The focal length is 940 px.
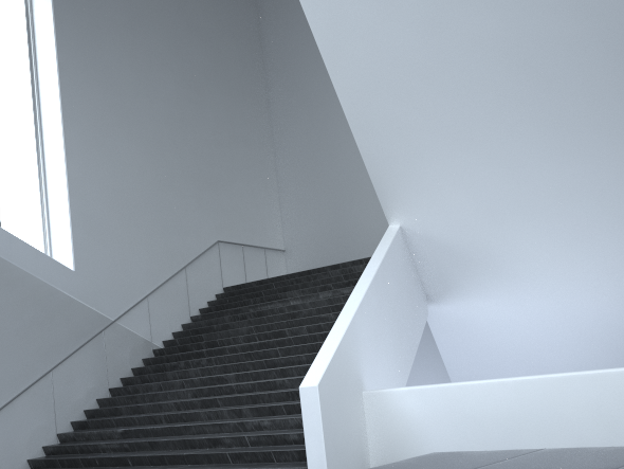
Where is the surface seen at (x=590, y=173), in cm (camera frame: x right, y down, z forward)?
(373, -82, 1259)

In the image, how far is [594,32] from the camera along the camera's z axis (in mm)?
10711

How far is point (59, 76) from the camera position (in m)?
17.7

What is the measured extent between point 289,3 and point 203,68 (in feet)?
12.6

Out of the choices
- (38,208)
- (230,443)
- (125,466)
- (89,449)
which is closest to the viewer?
(230,443)

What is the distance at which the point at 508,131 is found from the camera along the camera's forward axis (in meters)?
12.8

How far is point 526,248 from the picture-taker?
1469 centimetres

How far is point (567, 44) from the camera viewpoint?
11054 mm

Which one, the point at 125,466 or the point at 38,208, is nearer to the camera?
the point at 125,466

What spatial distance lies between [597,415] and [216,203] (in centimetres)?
1359

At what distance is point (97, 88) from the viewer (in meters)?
18.7

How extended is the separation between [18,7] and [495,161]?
9886 millimetres

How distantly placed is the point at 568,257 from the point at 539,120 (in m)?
2.92

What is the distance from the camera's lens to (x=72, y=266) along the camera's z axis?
676 inches

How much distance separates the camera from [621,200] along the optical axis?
41.7ft

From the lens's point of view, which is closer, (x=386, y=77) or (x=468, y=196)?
(x=386, y=77)

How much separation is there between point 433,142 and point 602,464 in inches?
313

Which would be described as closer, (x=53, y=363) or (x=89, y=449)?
(x=89, y=449)

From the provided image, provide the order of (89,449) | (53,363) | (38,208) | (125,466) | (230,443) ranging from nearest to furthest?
(230,443)
(125,466)
(89,449)
(53,363)
(38,208)

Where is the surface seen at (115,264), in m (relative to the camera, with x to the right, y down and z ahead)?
(-3.83, 0.58, 18.28)

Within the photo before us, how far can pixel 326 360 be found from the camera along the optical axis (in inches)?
429

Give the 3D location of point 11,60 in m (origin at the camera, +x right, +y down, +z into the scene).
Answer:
(-5.57, -3.21, 17.48)

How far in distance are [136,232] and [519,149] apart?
8.97 m
